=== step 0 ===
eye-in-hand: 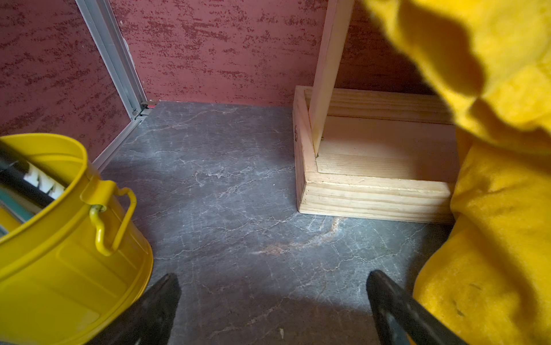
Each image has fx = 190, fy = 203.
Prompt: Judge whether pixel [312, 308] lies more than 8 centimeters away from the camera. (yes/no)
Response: Yes

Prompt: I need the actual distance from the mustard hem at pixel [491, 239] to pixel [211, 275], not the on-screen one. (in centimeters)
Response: Straight line: 23.1 centimeters.

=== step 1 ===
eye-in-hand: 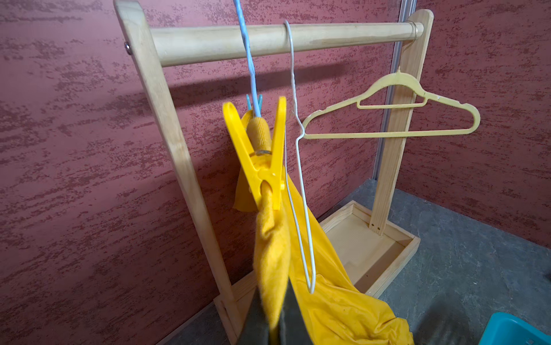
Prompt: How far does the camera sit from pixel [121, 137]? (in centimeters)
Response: Estimated at 30.1 centimeters.

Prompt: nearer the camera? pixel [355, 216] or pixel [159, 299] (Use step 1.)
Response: Pixel [159, 299] is the nearer one.

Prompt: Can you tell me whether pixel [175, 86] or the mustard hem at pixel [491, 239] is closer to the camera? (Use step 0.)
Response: The mustard hem at pixel [491, 239] is the nearer one.

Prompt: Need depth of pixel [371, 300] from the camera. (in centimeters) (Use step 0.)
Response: 9.3 centimeters from the camera.

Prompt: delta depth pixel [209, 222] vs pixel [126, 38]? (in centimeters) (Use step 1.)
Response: Close to 9.0 centimeters.

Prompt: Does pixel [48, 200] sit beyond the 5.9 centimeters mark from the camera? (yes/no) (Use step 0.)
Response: Yes

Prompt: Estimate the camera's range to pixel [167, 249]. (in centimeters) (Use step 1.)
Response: Around 41.6 centimeters.

